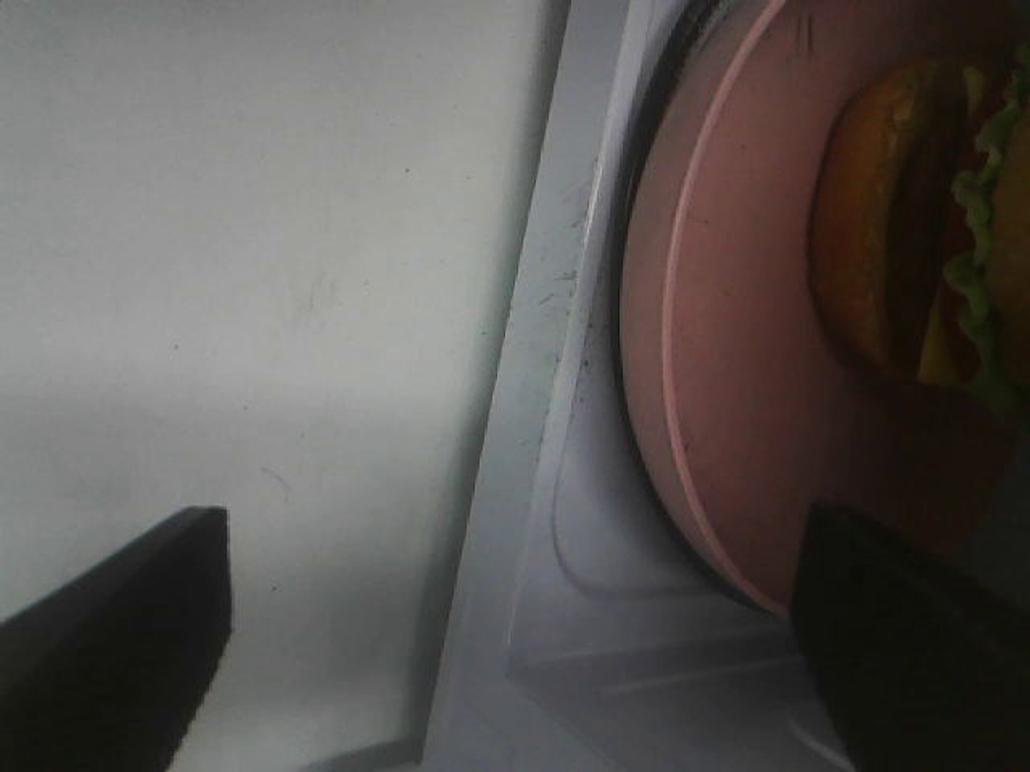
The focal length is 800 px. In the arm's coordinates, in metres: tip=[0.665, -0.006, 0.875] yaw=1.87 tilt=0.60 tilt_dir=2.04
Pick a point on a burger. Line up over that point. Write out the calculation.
Burger: pixel (921, 209)
Spot straight below the gripper: (251, 366)
Offset right in the picture ~ 0.191 m
Offset up in the picture ~ 0.039 m
Picture right, in the arm's axes = (cos(yaw), sin(yaw)) = (cos(1.87), sin(1.87)) = (-0.295, 0.956)
Picture up, in the arm's axes = (-sin(yaw), cos(yaw)) = (-0.956, -0.295)
Move = offset right * picture right + offset up * picture up = 0.191 * (-0.295, 0.956) + 0.039 * (-0.956, -0.295) = (-0.094, 0.171) m
Goal = tip + move = (0.665, -0.006) + (-0.094, 0.171) = (0.571, 0.165) m
Distance to move = sqrt((-0.094)**2 + 0.171**2) = 0.195 m
Lined up already (within 0.02 m)? 0.195 >= 0.02, so no
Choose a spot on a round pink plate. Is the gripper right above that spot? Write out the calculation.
Round pink plate: pixel (760, 425)
Spot straight below the gripper: (251, 366)
Offset right in the picture ~ 0.157 m
Offset up in the picture ~ -0.035 m
Picture right, in the arm's axes = (cos(yaw), sin(yaw)) = (cos(1.87), sin(1.87)) = (-0.295, 0.956)
Picture up, in the arm's axes = (-sin(yaw), cos(yaw)) = (-0.956, -0.295)
Move = offset right * picture right + offset up * picture up = 0.157 * (-0.295, 0.956) + (-0.035) * (-0.956, -0.295) = (-0.013, 0.160) m
Goal = tip + move = (0.665, -0.006) + (-0.013, 0.160) = (0.652, 0.154) m
Distance to move = sqrt((-0.013)**2 + 0.160**2) = 0.161 m
Lined up (within 0.02 m)? 0.161 >= 0.02, so no
